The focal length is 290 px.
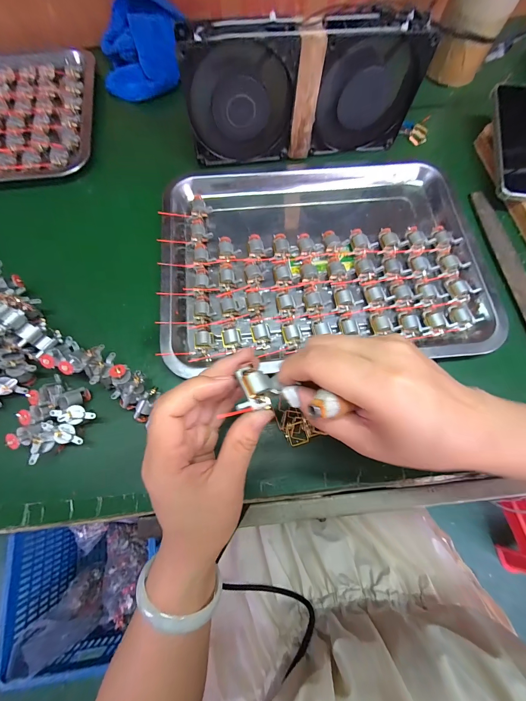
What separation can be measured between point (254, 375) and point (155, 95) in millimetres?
497

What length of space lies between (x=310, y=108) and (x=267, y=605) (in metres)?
0.585

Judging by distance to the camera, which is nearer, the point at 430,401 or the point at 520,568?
the point at 430,401

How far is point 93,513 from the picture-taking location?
0.817 feet

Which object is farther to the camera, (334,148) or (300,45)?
(334,148)

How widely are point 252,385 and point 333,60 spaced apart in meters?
0.351

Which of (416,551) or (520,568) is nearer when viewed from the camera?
(416,551)

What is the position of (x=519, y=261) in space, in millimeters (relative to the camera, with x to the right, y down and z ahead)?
(297, -104, 332)

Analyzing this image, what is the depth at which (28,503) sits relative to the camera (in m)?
0.250

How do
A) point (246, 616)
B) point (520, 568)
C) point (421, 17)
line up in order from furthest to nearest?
point (520, 568), point (246, 616), point (421, 17)

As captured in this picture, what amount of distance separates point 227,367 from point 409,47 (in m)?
0.418

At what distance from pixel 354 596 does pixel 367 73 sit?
57.2cm

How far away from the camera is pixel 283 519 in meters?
0.284

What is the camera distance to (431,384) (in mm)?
142

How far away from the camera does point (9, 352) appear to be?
0.269 m

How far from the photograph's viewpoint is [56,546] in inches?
31.78

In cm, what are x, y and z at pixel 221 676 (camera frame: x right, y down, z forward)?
(-4.9, 38.3, 33.7)

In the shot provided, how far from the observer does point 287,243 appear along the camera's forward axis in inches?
12.64

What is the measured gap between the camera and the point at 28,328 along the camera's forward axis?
0.256 meters

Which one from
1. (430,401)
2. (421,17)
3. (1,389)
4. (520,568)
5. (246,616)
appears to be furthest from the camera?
(520,568)

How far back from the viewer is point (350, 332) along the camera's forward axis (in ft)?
0.958

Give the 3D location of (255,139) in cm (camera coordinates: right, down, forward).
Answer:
(-0.9, -26.6, 36.0)

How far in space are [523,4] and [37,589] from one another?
1.612m
